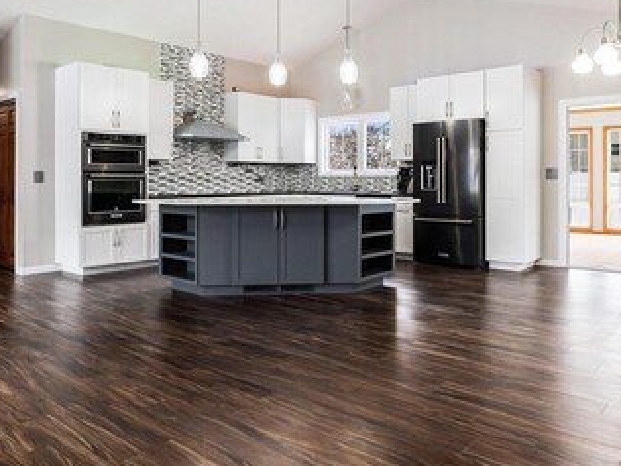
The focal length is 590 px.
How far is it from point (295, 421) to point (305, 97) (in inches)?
274

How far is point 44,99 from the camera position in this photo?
6.67 m

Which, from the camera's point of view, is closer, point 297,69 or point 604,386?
point 604,386

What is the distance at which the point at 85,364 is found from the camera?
3.58 metres

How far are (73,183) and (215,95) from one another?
8.13 feet

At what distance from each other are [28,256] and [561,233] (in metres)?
6.00

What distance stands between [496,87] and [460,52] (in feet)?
3.28

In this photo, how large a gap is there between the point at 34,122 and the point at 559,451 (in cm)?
625

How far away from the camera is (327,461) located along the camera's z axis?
2331 millimetres

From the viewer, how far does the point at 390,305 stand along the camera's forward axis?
497 cm

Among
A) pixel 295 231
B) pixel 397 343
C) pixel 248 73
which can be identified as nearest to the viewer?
pixel 397 343

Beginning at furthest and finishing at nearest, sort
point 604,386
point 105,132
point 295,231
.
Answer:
point 105,132, point 295,231, point 604,386

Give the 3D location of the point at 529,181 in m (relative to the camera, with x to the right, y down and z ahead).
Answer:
(2.49, -0.59, 6.46)

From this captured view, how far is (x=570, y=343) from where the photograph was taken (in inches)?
149

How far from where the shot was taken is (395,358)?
355 centimetres

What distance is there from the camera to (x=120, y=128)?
21.9 ft

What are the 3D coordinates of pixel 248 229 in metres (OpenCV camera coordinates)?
(-0.54, -0.05, 5.32)

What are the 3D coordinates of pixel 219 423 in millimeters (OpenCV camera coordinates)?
(-387, 816, 2699)

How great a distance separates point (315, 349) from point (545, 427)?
1574 mm

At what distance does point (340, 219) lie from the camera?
5.34m

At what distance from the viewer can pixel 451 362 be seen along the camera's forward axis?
345 centimetres

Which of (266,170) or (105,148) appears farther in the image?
(266,170)
